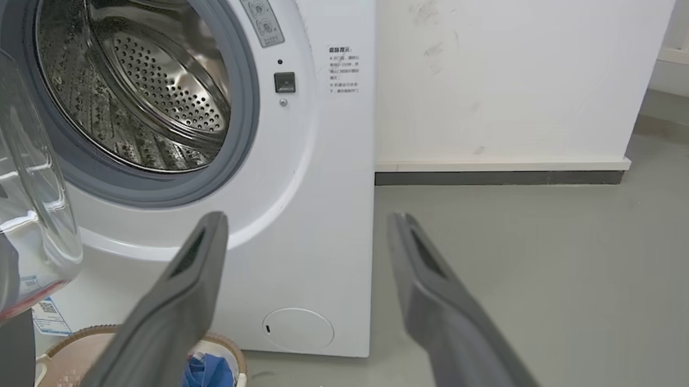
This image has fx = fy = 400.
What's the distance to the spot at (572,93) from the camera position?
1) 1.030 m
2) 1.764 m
1
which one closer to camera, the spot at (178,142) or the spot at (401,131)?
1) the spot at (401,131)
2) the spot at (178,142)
2
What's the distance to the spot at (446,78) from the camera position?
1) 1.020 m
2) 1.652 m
1
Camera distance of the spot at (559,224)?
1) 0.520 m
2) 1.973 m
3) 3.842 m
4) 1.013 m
4
